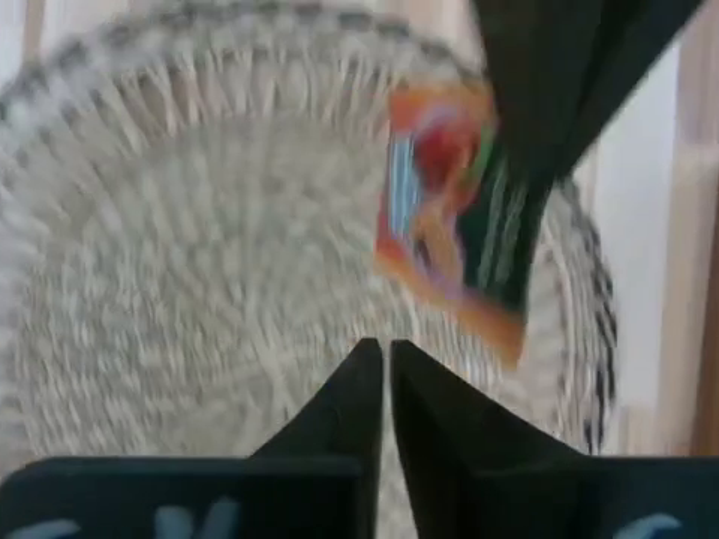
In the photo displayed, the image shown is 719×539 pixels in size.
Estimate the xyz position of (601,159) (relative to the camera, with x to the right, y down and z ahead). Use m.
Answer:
(0.135, -0.062, 0.277)

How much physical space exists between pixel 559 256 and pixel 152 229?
0.219 metres

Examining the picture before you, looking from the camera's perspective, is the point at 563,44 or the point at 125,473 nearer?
the point at 125,473

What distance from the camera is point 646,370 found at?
0.274 metres

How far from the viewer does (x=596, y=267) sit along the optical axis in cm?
27.1

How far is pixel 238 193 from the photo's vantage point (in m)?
0.256

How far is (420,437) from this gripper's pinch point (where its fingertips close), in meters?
0.031

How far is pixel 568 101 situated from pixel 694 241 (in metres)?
0.236

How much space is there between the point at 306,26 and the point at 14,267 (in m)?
0.200

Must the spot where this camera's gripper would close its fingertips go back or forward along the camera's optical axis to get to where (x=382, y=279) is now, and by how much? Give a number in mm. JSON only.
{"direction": "forward", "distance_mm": 150}

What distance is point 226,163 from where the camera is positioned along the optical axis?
256mm

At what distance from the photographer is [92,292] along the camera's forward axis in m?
0.247

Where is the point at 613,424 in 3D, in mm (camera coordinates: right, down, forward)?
(139, 85, 271)

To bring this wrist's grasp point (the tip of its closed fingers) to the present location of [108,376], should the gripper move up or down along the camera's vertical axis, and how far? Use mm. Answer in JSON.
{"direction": "down", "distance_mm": 36}

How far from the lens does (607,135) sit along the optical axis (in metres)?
0.278

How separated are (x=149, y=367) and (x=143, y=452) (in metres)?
0.044

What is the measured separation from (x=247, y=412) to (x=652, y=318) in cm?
22.7

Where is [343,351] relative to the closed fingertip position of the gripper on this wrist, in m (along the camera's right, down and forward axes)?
(-0.015, 0.023, 0.147)

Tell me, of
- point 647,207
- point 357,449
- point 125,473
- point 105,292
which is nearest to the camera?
point 125,473

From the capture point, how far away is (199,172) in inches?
10.01

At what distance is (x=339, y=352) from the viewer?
256 millimetres

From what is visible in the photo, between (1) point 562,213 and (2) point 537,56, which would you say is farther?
(1) point 562,213

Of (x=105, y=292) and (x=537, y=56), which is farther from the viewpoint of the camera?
(x=105, y=292)

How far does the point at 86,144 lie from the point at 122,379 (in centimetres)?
12.5

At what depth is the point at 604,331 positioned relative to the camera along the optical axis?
0.270 m

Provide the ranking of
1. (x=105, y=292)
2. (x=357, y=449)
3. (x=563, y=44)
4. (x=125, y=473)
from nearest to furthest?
(x=125, y=473), (x=357, y=449), (x=563, y=44), (x=105, y=292)

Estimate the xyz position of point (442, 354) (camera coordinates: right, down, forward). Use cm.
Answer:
(4.4, 4.5, 26.0)
